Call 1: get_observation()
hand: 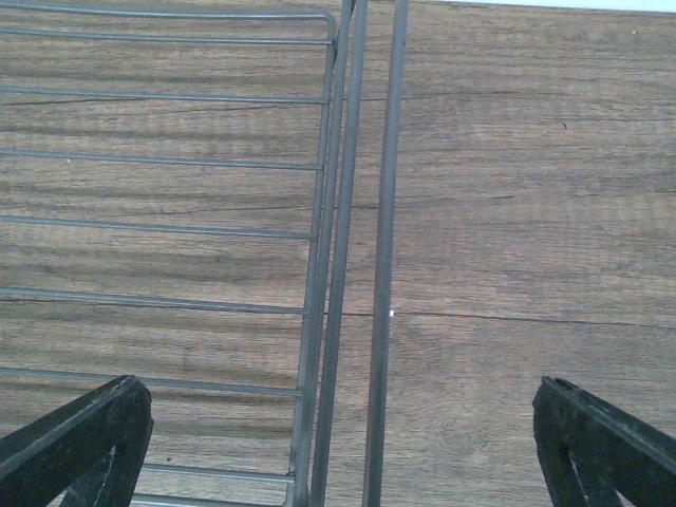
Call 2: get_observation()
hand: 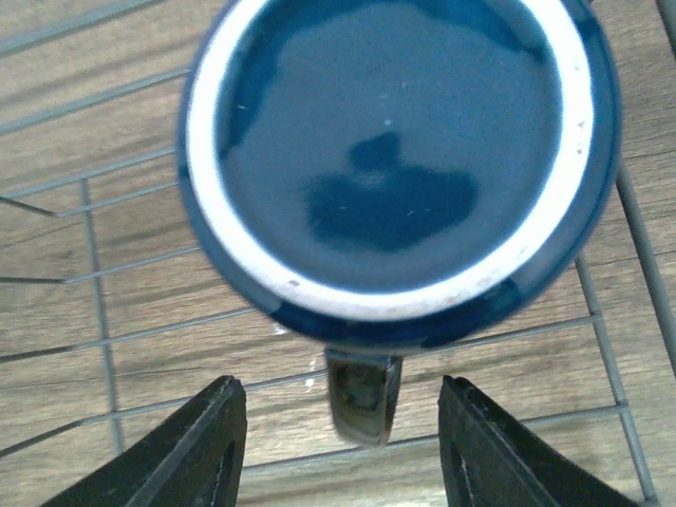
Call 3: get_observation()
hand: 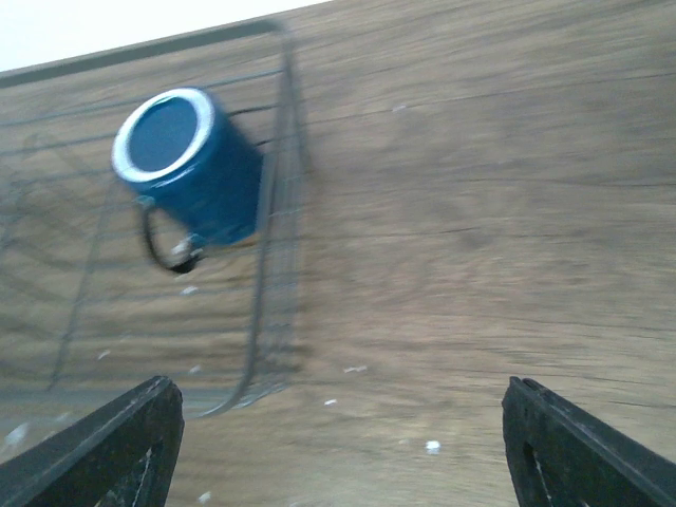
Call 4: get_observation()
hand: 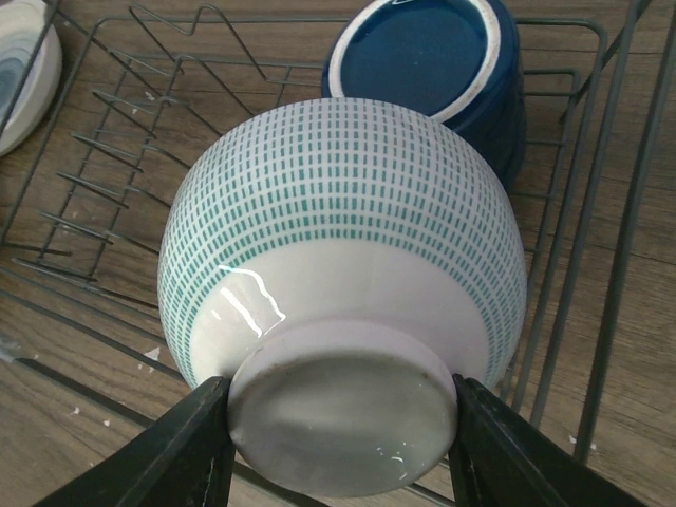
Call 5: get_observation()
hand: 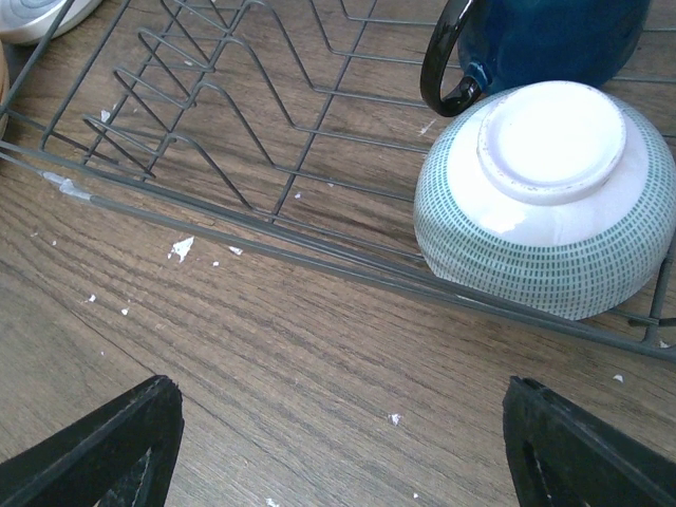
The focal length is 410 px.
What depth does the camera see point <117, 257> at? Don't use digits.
Thirty centimetres.
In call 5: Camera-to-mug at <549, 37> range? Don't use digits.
Eighteen centimetres.
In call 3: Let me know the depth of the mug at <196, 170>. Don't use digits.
Twenty-six centimetres.
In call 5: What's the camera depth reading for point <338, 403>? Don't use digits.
Twenty-two centimetres.
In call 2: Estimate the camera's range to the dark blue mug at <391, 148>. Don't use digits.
Seven centimetres.
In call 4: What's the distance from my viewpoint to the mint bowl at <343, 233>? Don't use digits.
Eight centimetres.
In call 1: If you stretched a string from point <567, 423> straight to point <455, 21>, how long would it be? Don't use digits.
Twenty-one centimetres.
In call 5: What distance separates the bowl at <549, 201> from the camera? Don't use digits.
Fourteen centimetres.
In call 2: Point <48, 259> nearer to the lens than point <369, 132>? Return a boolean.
False
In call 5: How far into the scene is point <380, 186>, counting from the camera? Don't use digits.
Twenty-five centimetres.
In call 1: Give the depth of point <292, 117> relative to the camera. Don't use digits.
Twenty centimetres.
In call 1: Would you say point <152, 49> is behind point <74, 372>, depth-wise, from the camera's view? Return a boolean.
True
